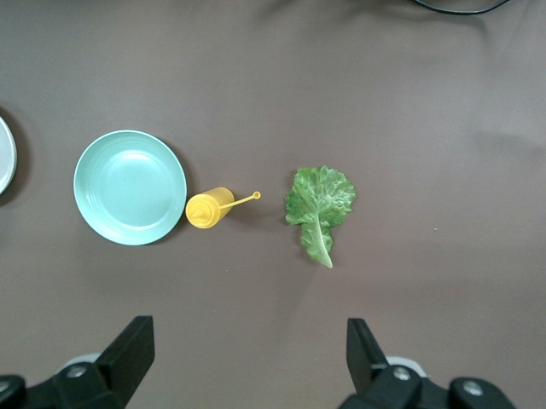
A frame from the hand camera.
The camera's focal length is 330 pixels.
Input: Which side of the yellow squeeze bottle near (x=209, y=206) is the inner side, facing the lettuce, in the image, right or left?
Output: right
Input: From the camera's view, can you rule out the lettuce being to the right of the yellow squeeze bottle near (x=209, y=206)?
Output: no
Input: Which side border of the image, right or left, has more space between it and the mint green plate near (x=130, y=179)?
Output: right
